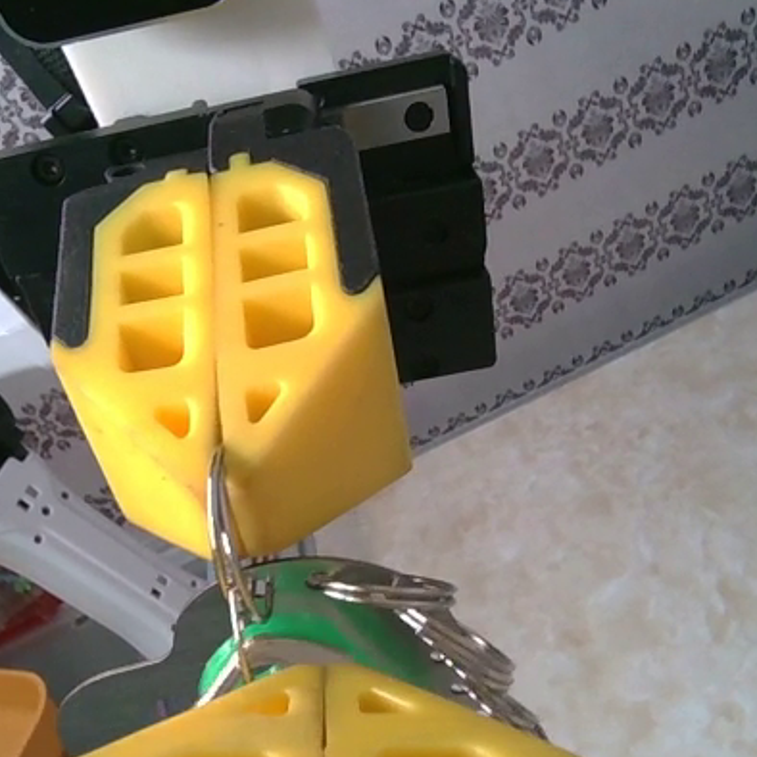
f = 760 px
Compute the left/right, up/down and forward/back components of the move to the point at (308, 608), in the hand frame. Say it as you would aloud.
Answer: Left three millimetres, up four millimetres and forward thirteen millimetres
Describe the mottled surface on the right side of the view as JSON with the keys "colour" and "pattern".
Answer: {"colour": "cream", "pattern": "mottled"}
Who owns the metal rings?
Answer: I can't tell from the photo.
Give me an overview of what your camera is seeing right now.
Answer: A yellow and black gripper is holding a metal ring, with more metal rings and a shiny green item hanging close by. Another pair of yellow fingertips shows at the bottom edge. Behind them are a pale wall or panel with bands of dark ornamental pattern and a mottled cream surface.
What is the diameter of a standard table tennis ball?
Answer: A standard table tennis ball is 40 mm in diameter.
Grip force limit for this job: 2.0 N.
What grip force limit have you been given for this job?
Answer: The grip force limit is 2.0 N.
